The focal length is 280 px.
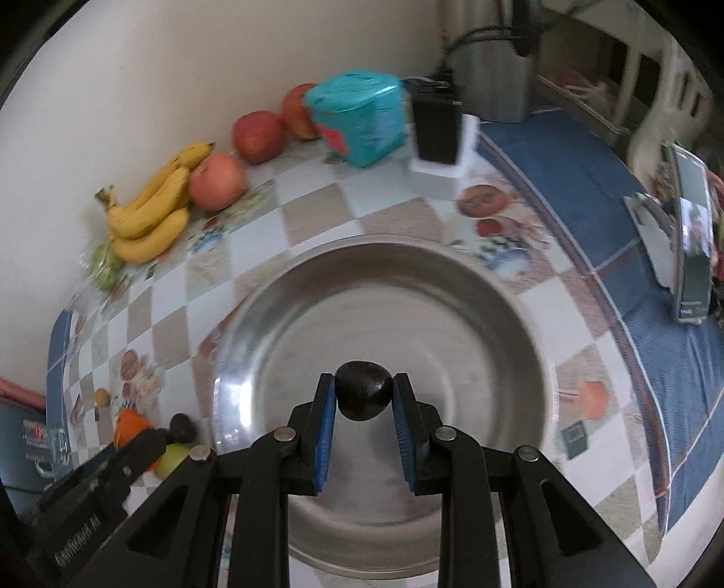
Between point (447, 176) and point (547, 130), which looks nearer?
point (447, 176)

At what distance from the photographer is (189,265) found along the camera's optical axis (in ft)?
0.923

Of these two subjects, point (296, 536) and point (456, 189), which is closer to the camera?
point (296, 536)

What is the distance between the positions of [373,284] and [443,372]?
0.084 m

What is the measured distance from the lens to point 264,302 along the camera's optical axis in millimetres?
204

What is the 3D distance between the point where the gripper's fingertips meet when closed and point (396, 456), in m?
0.079

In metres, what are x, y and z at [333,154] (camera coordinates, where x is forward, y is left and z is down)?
(0.290, 0.032, -0.185)

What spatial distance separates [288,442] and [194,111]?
0.448 meters

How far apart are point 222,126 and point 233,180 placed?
14.7cm

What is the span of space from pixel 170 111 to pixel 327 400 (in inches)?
17.76

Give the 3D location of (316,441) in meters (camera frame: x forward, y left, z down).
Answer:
(0.074, 0.013, 0.038)

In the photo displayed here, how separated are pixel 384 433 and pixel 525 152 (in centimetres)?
31.6

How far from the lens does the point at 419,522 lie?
0.146 m

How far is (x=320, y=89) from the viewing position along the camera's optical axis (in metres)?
0.209

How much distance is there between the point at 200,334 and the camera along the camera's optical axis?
244 mm

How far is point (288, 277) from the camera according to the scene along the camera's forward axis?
0.666 ft

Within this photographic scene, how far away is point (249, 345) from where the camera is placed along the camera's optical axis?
20.5cm

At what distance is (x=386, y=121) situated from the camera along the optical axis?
0.227m

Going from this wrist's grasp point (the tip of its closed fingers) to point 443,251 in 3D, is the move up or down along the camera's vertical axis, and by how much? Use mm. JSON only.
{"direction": "up", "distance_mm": 76}

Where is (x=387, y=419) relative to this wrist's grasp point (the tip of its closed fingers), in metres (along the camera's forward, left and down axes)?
(0.052, -0.017, 0.038)

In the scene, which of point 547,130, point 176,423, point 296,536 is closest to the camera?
point 296,536

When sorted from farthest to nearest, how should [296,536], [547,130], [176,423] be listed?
[547,130]
[176,423]
[296,536]

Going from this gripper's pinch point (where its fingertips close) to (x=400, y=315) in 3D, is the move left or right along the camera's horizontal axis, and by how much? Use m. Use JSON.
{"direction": "right", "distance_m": 0.028}

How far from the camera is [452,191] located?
0.221 meters

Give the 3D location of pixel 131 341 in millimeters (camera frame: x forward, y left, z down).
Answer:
(273, 303, 40)

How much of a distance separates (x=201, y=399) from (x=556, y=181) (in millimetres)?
415
